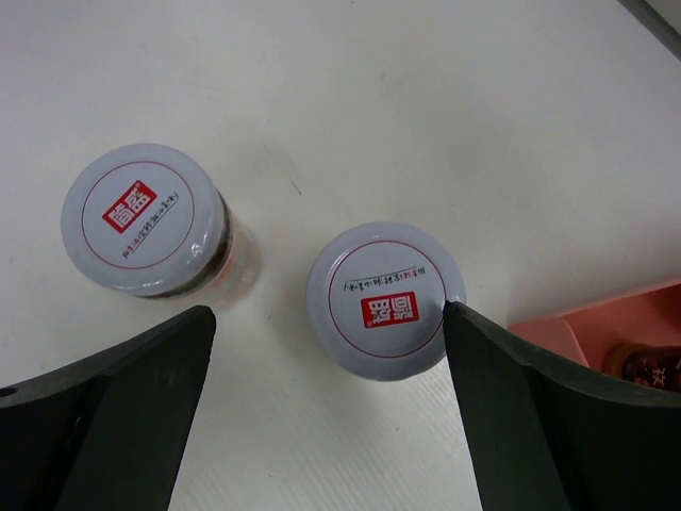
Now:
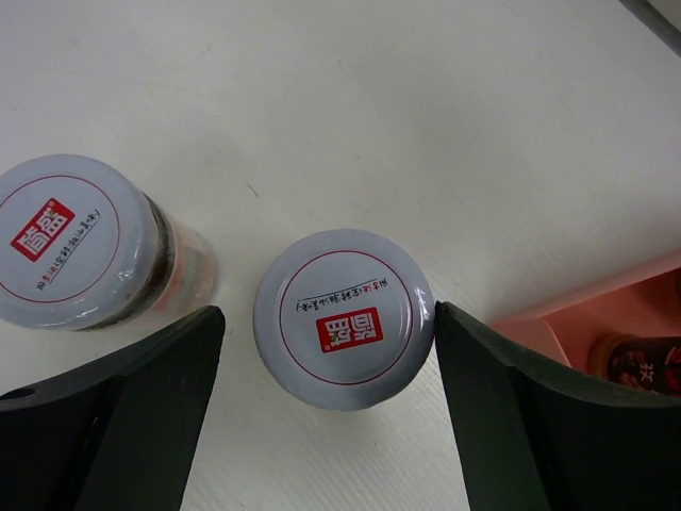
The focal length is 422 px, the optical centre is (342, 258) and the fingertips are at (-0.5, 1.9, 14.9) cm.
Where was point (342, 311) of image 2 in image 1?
[384, 293]
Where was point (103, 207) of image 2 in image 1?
[181, 190]
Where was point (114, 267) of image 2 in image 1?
[188, 242]
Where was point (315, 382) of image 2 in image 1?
[357, 354]
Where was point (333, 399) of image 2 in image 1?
[372, 369]
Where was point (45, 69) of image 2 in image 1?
[118, 70]
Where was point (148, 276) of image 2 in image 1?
[213, 253]
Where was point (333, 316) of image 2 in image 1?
[376, 296]
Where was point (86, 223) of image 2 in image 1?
[166, 203]
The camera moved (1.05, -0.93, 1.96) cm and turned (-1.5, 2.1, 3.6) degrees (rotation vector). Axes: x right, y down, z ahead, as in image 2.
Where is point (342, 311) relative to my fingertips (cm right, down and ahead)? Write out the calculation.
In image 1: (384, 293)
Lens distortion: small
Without the rotation = (384, 293) rotated by (1.5, -2.1, -3.6) degrees = (370, 280)
Shift in y = 280 - 311 = -31 px
Pixels from centre = 280 - 258 = 22 px
Depth = (focal length * move down - pixels from centre * move ahead) / shift = (422 * (-0.93) - 22 * 1.96) / (-31) = (-392.46 - 43.12) / (-31) = -435.58 / (-31) = 14.1 cm
Right of the camera = (x - centre x) * depth / focal length = (342 - 342) * 14.1 / 422 = 0.0 cm
Down from the camera = (y - centre y) * depth / focal length = (311 - 258) * 14.1 / 422 = 1.8 cm
Offset = (right, down, depth) - fingertips = (0.0, 1.8, 14.1) - (-0.5, 1.9, 14.9) = (0.5, -0.1, -0.8) cm
Between the fingers? yes
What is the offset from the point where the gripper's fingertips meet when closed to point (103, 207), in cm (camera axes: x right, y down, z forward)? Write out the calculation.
In image 1: (181, 190)
Lens distortion: small
Without the rotation = (181, 190) rotated by (1.5, -2.1, -3.6) degrees = (158, 188)
Shift in x = 158 - 103 = 55 px
Pixels from centre = 158 - 342 = -184 px
Depth = (focal length * move right - pixels from centre * move ahead) / shift = (422 * 1.05 - (-184) * 1.96) / 55 = (443.1 - (-360.64)) / 55 = 803.74 / 55 = 14.6 cm
Right of the camera = (x - centre x) * depth / focal length = (103 - 342) * 14.6 / 422 = -8.3 cm
Down from the camera = (y - centre y) * depth / focal length = (207 - 258) * 14.6 / 422 = -1.8 cm
Offset = (right, down, depth) - fingertips = (-8.3, -1.8, 14.6) - (-0.5, 1.9, 14.9) = (-7.8, -3.7, -0.3) cm
Between the fingers? no
